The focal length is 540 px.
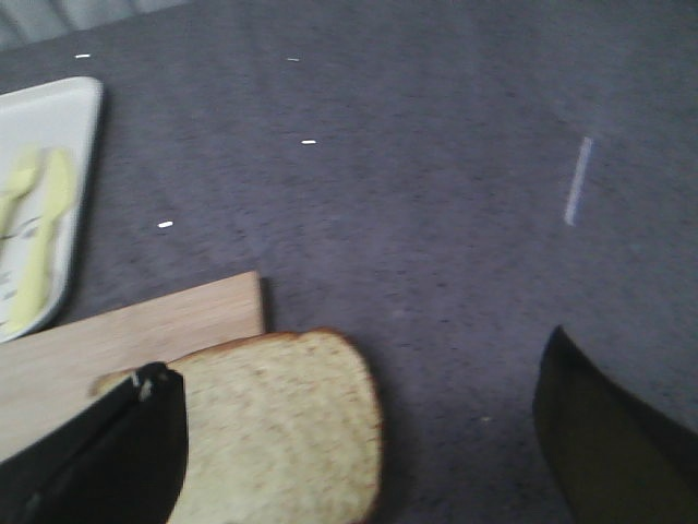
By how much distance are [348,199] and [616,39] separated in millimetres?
259

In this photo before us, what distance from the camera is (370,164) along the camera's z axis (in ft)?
1.299

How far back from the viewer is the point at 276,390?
0.273 m

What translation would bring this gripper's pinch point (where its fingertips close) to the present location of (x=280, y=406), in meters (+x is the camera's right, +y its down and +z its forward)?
(-0.035, 0.046, 0.151)

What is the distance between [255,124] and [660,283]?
31.0 cm

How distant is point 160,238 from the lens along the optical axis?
0.384m

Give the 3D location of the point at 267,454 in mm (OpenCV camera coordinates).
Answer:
(-37, 97, 256)

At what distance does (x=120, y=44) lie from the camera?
542 millimetres

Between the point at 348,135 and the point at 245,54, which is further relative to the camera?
the point at 245,54

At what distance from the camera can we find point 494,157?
15.02 inches

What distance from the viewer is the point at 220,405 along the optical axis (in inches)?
10.75

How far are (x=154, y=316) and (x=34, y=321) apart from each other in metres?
0.081

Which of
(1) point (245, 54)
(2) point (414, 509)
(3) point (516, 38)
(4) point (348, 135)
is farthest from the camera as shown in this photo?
(1) point (245, 54)

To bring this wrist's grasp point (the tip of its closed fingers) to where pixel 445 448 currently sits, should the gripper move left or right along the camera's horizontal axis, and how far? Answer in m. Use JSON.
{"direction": "right", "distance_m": 0.048}

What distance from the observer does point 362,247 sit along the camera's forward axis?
0.354 metres

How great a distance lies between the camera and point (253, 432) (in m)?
0.263

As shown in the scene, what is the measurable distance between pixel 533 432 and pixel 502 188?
0.533 feet

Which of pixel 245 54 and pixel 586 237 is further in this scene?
pixel 245 54

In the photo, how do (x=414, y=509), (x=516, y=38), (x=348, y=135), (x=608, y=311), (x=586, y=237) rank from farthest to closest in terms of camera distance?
(x=516, y=38) > (x=348, y=135) > (x=586, y=237) > (x=608, y=311) > (x=414, y=509)

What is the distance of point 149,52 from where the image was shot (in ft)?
1.723

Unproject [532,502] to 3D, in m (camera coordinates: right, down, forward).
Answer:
(0.088, 0.119, 0.256)

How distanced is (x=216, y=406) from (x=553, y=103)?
0.318 m

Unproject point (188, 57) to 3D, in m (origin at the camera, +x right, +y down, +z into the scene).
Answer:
(-0.149, -0.181, 0.511)

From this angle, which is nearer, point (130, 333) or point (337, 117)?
point (130, 333)

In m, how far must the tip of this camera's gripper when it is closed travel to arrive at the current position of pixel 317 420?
0.154

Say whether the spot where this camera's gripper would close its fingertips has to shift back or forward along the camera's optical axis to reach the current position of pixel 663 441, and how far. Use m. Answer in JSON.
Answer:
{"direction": "back", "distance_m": 0.039}

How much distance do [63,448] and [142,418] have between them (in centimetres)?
1.7
